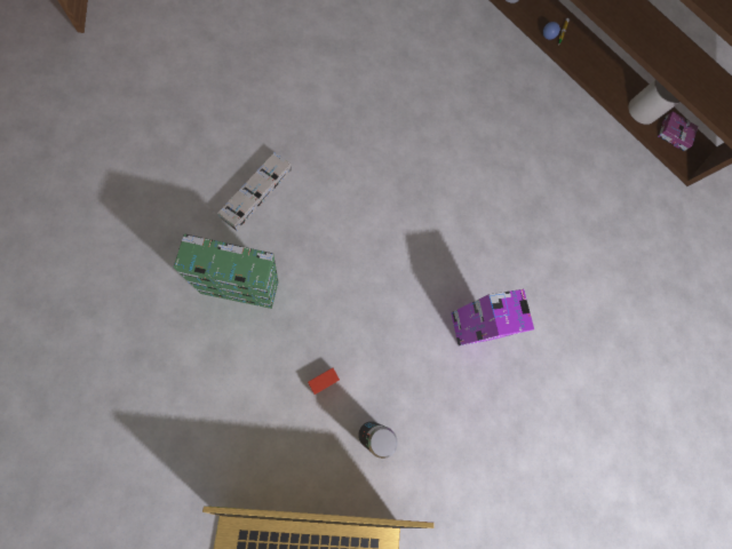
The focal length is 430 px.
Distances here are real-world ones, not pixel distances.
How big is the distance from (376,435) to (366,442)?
0.102 feet

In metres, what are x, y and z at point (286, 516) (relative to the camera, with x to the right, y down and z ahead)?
(-0.117, 0.355, 0.626)

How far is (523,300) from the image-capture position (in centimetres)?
78.6

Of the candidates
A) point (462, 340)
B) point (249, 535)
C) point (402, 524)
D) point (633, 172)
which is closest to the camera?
point (402, 524)

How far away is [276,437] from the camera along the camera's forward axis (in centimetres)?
84.9

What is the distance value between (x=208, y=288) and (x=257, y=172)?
290 mm

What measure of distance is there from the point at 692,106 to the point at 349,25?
0.877 meters

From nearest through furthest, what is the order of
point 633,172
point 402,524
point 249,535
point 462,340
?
point 402,524 → point 249,535 → point 462,340 → point 633,172

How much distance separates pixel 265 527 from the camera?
796mm

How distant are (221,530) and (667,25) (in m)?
1.538

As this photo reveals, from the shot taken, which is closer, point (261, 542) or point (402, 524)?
point (402, 524)

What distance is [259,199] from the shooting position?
0.936 meters

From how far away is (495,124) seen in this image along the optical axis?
112.5 centimetres

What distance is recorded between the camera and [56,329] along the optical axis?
83.7 centimetres

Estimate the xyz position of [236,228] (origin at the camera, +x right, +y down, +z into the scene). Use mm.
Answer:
(-282, -101, 926)

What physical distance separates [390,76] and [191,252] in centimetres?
72.0

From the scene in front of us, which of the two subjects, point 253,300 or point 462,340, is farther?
point 462,340

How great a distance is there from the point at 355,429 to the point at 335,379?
0.115 m

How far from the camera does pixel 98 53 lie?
1.001m

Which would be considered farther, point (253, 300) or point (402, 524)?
point (253, 300)

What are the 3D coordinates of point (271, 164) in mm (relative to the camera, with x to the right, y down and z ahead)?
(-212, -248, 957)

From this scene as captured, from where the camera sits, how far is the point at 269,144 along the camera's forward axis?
1.009 metres

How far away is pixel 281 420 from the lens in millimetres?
859
